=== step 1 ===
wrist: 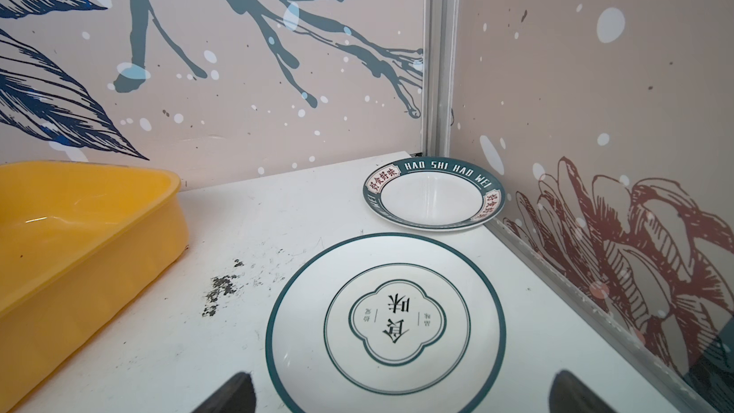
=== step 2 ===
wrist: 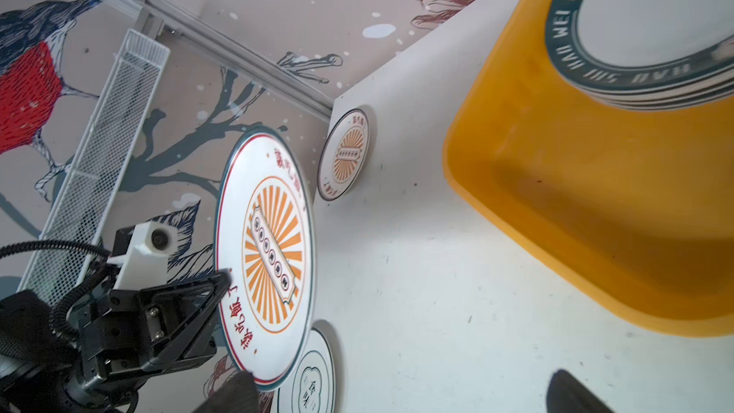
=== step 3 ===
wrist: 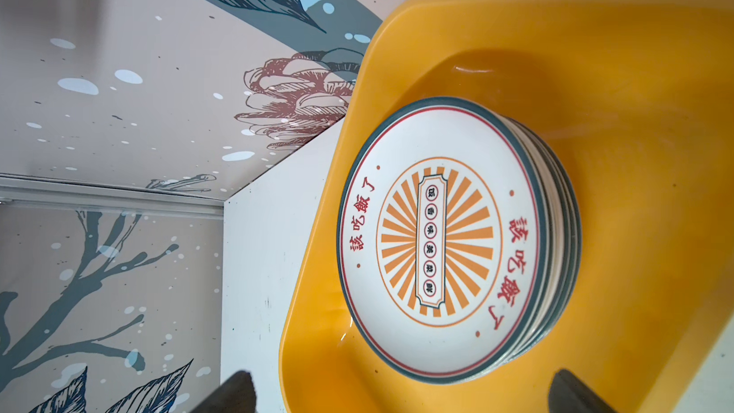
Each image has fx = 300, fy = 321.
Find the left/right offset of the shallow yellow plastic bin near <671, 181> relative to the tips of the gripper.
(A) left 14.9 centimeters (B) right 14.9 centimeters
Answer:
B
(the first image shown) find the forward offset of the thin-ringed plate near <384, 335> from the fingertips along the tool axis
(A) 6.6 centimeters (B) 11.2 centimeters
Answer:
B
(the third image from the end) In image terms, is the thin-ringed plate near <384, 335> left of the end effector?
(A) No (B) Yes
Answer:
B
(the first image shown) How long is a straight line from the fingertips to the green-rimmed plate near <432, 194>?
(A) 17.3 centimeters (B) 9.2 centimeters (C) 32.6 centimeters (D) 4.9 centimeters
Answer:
C
